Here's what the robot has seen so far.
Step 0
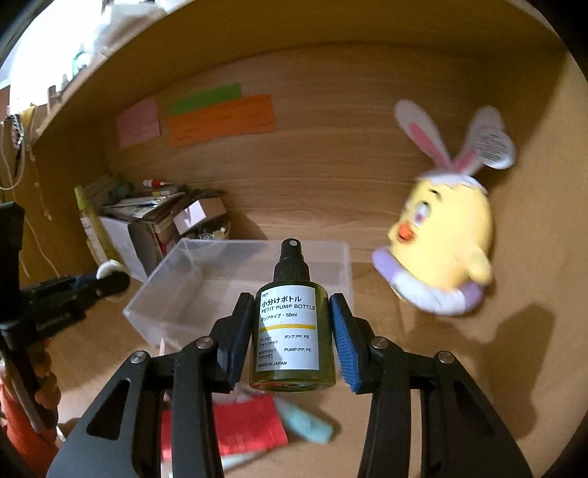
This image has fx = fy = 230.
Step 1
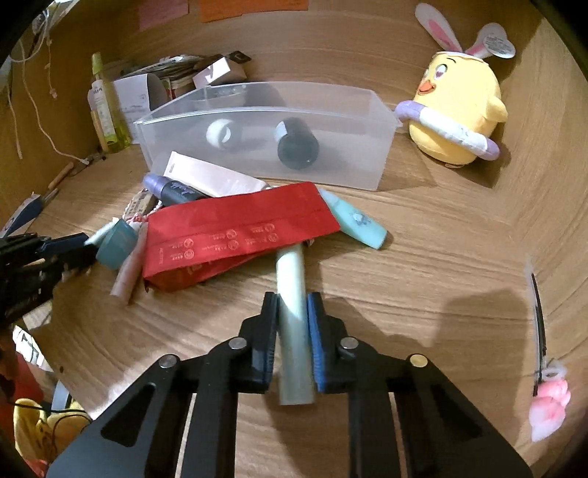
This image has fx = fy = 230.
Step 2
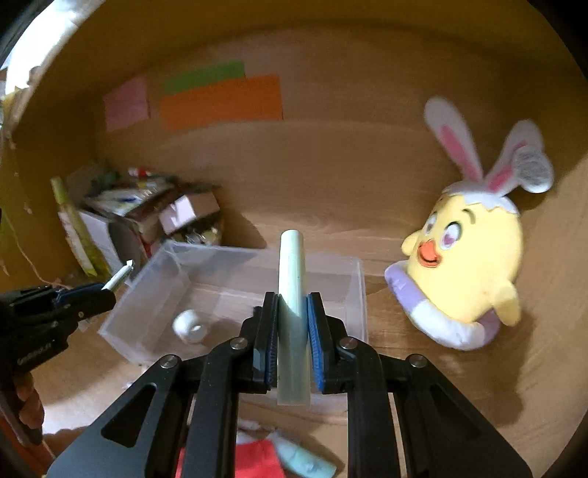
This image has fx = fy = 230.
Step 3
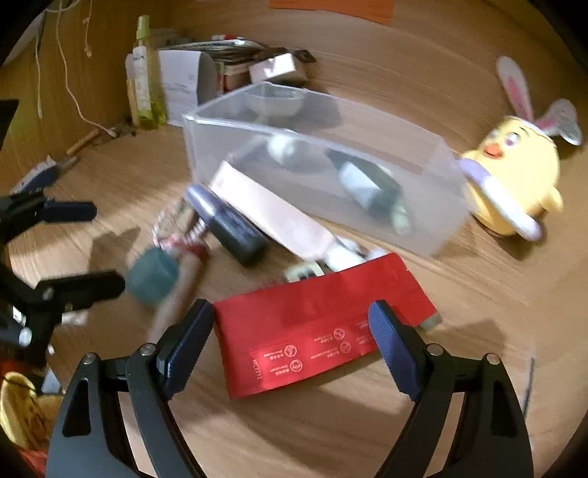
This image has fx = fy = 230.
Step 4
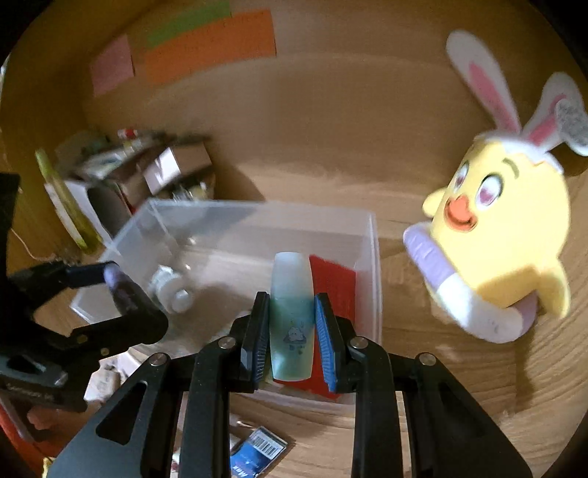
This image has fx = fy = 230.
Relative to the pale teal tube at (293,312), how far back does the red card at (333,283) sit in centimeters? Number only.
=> 10.2
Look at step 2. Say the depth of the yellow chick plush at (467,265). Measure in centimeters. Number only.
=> 16.0
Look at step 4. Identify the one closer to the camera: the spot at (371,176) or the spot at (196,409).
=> spot at (196,409)
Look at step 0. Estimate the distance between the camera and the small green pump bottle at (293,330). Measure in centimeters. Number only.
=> 9.0
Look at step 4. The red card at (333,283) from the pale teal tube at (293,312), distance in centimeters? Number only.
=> 10.9
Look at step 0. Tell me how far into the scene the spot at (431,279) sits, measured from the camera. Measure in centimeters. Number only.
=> 20.8
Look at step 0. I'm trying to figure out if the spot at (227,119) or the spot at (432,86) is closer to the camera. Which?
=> spot at (432,86)
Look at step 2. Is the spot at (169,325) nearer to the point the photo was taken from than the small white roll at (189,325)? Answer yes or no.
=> no
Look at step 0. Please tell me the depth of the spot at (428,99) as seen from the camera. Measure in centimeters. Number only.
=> 22.8
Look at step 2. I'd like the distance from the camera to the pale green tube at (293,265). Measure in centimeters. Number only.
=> 12.8
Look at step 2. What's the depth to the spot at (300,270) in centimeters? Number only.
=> 12.6
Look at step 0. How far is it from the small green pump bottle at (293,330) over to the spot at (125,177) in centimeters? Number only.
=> 56.2
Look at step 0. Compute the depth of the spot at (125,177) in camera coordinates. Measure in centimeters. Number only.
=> 42.9
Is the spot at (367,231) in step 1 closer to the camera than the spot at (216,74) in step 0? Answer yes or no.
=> yes
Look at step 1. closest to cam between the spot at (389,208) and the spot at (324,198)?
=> spot at (324,198)
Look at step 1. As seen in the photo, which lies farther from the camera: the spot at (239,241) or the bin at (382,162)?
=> bin at (382,162)
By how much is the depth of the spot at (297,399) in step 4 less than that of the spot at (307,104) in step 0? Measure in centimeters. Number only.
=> 18.9
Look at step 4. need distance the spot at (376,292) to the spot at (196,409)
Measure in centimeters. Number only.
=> 12.4
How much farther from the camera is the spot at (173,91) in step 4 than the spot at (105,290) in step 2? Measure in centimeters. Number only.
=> 9.5
